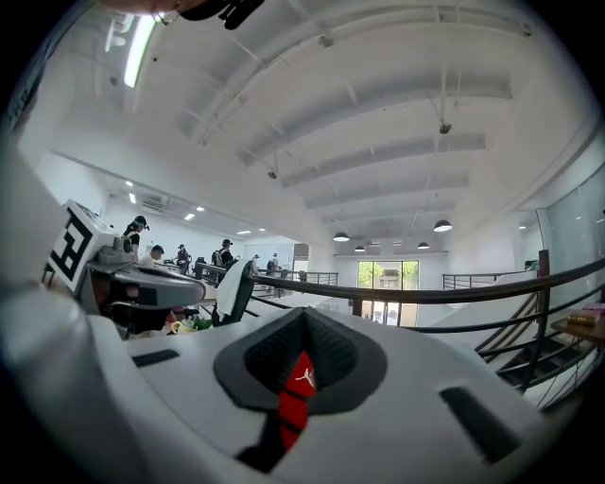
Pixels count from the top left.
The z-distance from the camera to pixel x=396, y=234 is 5.8 m.
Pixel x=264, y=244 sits 7.0 m from the camera.
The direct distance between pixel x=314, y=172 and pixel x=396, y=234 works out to 4.8 m.
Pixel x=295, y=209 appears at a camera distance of 5.0 m.
